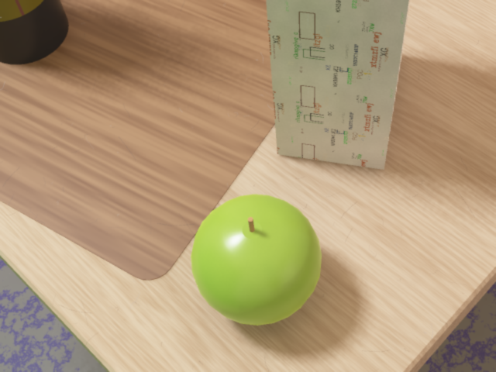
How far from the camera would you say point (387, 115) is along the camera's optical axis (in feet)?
1.255

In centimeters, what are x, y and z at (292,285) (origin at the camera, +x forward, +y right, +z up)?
(34.3, 2.1, -4.7)

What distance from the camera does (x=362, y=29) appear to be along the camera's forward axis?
33.5 centimetres

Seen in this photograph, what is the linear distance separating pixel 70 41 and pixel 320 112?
0.661 feet

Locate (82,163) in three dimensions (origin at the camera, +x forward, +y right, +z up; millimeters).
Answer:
(445, -101, 13)

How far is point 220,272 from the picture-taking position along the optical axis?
342mm

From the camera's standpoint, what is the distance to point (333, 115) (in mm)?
393

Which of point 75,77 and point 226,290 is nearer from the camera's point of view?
point 226,290

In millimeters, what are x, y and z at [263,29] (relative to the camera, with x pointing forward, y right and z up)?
(493, 11, 105)

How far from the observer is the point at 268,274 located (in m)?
0.337

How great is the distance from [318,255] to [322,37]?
0.343ft

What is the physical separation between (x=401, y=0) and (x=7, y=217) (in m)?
0.256

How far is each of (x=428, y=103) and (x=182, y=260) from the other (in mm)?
179

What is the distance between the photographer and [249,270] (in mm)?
337

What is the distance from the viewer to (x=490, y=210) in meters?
0.408

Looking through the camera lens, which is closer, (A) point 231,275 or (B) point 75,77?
(A) point 231,275

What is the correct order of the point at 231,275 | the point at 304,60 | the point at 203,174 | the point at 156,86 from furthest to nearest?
the point at 156,86, the point at 203,174, the point at 304,60, the point at 231,275

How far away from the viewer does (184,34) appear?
1.628ft

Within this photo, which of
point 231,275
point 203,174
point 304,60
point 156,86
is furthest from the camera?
point 156,86

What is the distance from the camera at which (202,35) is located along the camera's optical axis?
49.4 centimetres

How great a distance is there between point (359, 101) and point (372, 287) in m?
0.098

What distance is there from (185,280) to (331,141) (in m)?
0.113

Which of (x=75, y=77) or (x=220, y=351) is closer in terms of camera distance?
(x=220, y=351)
